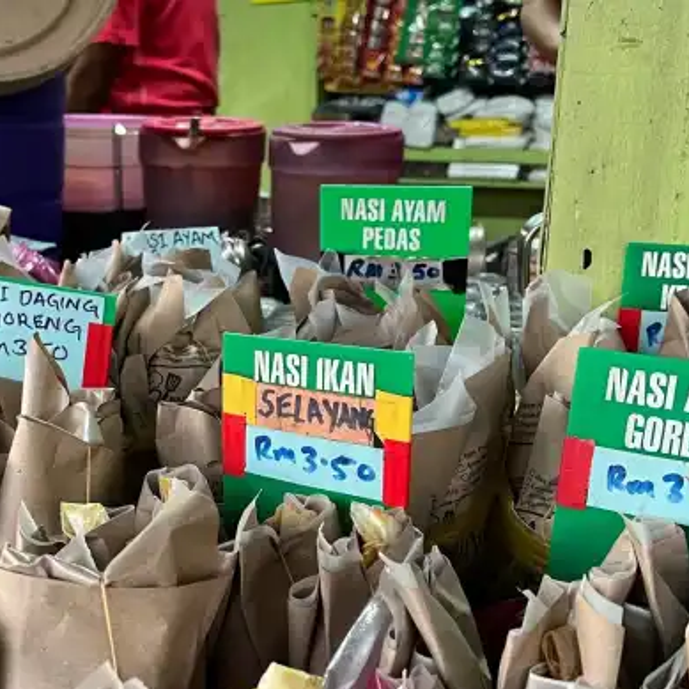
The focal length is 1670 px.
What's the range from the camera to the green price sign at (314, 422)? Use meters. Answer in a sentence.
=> Its depth is about 1.2 m.
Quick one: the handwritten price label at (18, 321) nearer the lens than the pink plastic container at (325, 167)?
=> yep
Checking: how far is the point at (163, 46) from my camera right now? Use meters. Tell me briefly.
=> 3.0 m from the camera.
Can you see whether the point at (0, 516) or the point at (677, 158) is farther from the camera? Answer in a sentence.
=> I think the point at (677, 158).
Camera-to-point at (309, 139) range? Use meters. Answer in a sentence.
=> It's 2.1 m away.
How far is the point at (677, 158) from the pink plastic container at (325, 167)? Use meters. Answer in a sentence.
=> It comes to 0.6 m.
